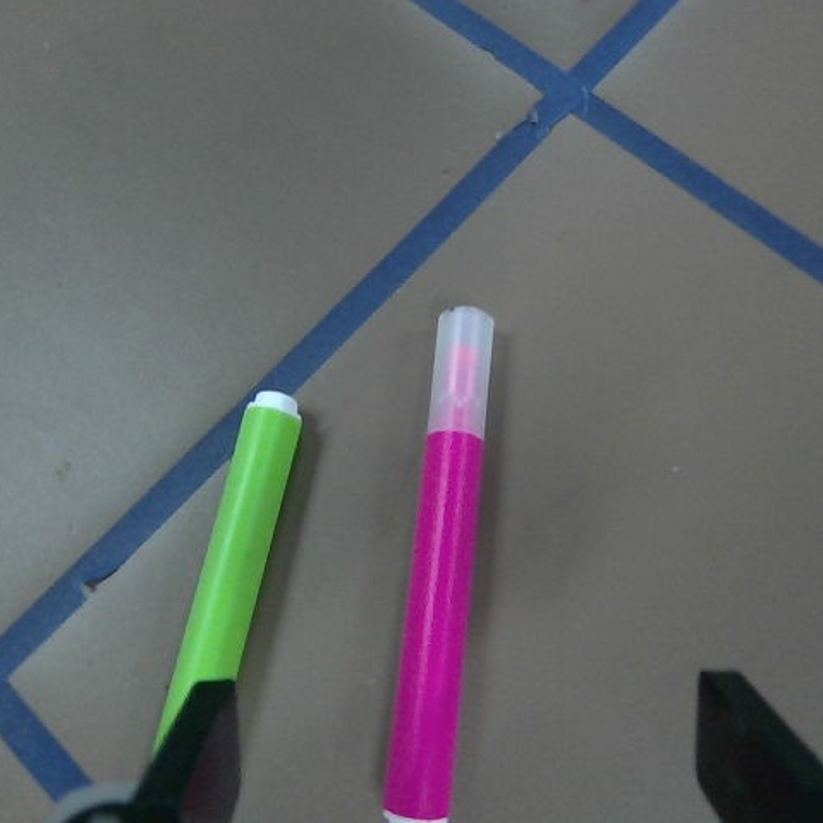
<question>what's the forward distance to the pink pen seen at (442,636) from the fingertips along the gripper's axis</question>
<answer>Around 0.036 metres.</answer>
